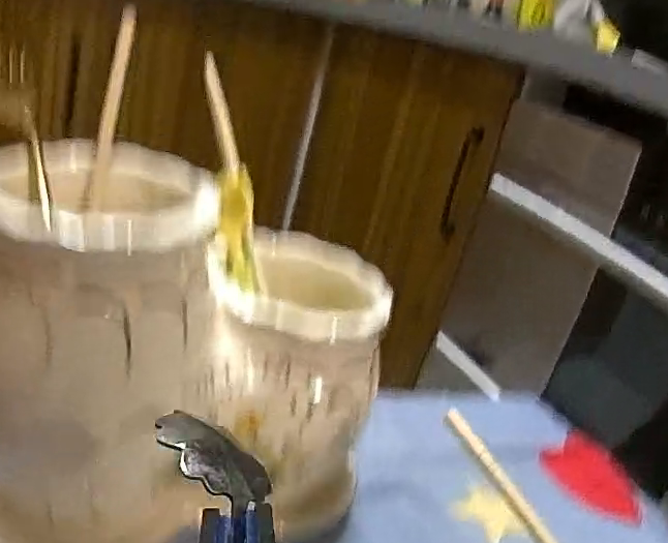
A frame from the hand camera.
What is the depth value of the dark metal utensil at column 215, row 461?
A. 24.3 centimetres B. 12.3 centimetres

B

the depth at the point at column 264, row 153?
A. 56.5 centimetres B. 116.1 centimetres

B

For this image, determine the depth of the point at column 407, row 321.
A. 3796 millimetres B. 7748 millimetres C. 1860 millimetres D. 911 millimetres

D

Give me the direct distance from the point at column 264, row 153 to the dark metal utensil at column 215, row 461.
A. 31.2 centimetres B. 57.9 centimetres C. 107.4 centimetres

C

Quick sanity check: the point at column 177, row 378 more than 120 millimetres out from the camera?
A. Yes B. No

A

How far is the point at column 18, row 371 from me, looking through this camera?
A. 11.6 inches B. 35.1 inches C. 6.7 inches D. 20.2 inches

C

